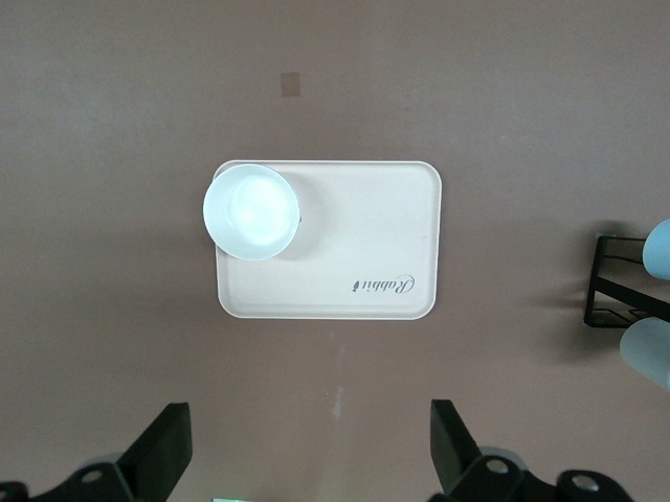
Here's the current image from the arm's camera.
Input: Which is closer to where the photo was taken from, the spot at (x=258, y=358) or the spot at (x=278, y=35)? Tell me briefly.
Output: Going with the spot at (x=278, y=35).
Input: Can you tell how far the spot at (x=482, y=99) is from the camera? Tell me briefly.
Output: 53.0 centimetres or so.
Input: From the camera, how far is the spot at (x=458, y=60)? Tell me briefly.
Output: It's roughly 52.0 centimetres from the lens.
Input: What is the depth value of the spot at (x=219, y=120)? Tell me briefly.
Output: It's 53.9 centimetres away.
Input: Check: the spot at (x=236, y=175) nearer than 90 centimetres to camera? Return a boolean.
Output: True
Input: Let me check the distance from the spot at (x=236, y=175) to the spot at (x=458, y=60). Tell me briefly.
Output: Somewhere around 32.1 centimetres.
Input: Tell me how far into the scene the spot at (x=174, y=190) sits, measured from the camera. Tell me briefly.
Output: Roughly 55.8 centimetres.
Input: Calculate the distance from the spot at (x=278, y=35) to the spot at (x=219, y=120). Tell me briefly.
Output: The distance is about 13.4 centimetres.
